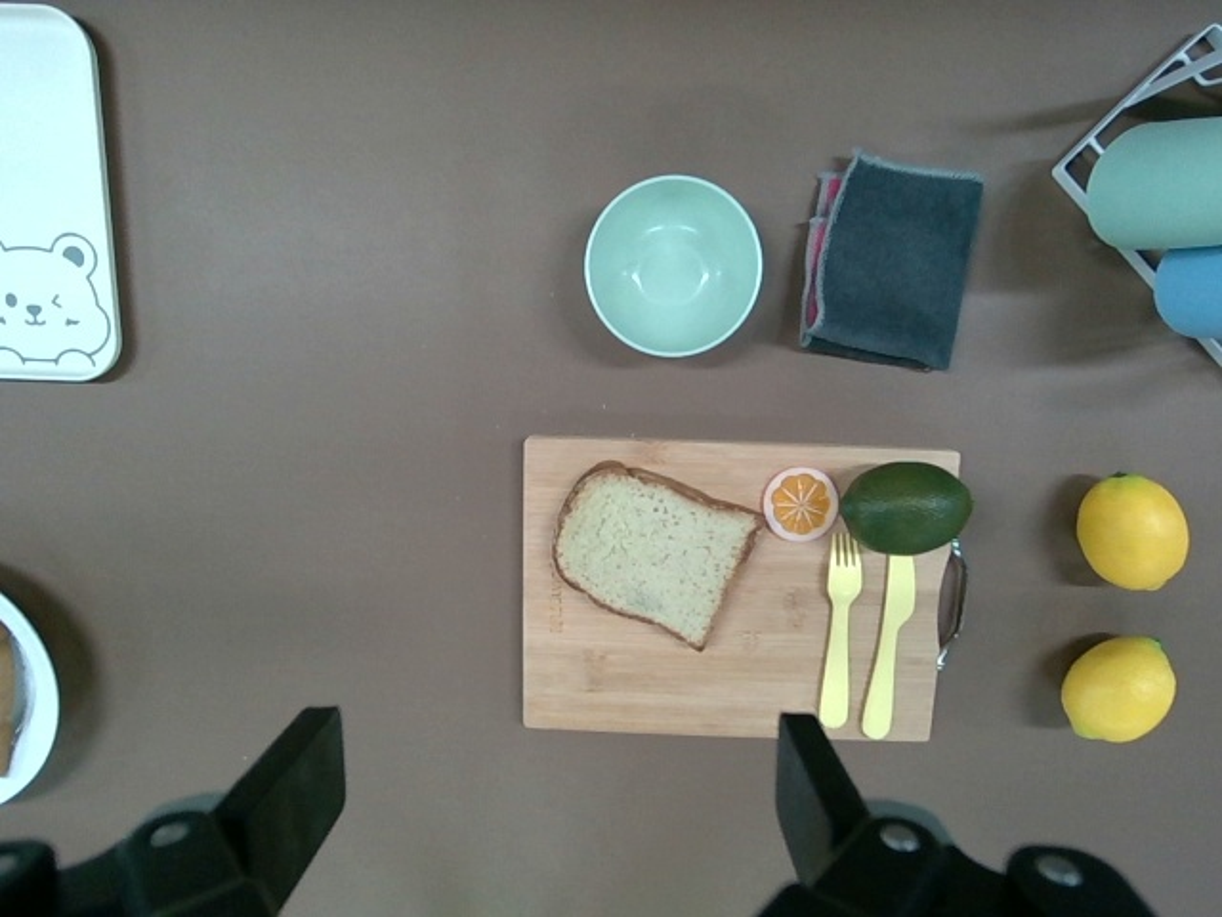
Provide the 3D position vector of the bread slice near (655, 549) in the camera's frame, axes x right, y down, z forward, in inches.

1.2, 2.6, 22.2

